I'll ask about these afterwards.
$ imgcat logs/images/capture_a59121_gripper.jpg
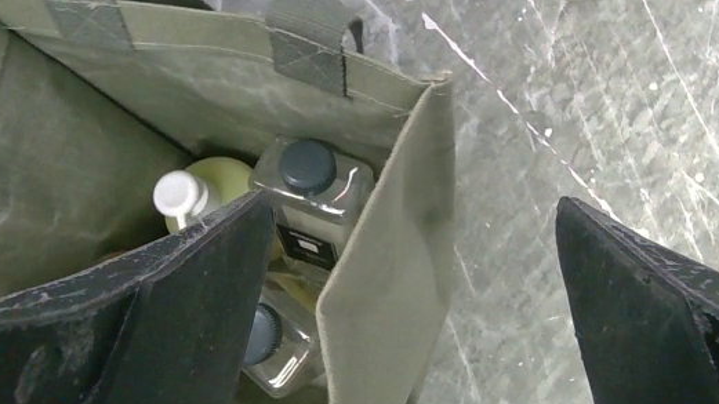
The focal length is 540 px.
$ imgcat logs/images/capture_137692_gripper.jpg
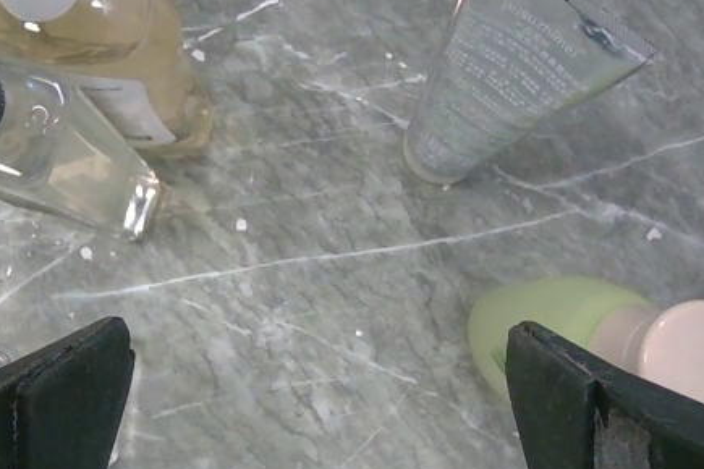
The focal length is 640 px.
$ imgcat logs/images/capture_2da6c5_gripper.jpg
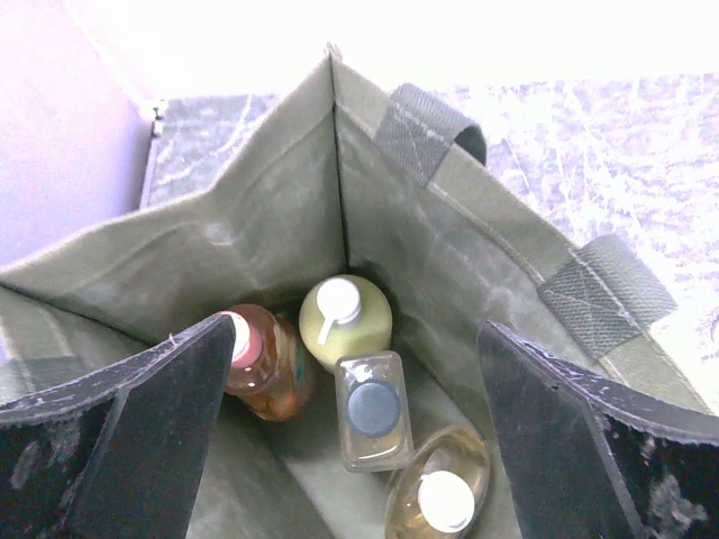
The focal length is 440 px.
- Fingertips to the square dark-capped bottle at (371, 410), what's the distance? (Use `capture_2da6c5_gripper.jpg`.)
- 14.0 cm
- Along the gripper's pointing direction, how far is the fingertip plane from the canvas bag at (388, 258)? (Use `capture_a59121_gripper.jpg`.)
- 3.4 cm
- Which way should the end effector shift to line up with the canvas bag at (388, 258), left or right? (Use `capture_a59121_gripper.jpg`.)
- left
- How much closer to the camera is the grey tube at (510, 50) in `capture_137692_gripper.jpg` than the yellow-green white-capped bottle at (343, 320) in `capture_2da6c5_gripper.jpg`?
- 5.4 cm
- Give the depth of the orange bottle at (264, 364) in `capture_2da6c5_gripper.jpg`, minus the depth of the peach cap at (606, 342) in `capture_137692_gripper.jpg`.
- 4.2 cm
